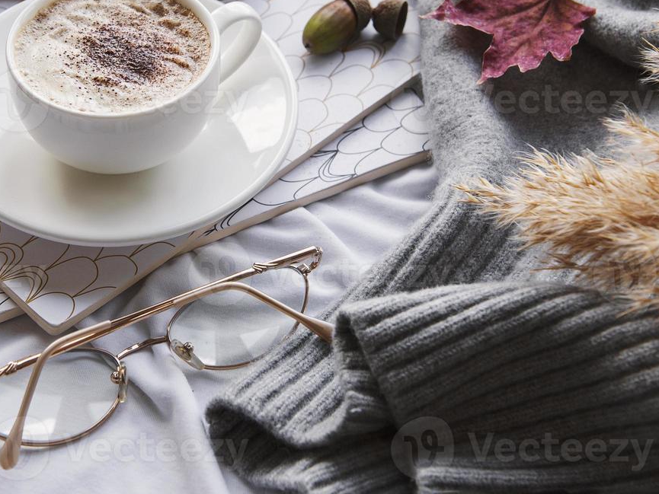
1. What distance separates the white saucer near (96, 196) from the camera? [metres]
0.479 m
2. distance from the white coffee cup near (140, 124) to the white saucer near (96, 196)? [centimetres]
4.1 cm
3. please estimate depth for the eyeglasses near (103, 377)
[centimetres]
45.7 cm
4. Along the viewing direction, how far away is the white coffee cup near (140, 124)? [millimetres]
454 mm
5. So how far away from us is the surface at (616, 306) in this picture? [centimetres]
41.2 cm
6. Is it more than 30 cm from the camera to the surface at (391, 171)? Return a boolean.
true
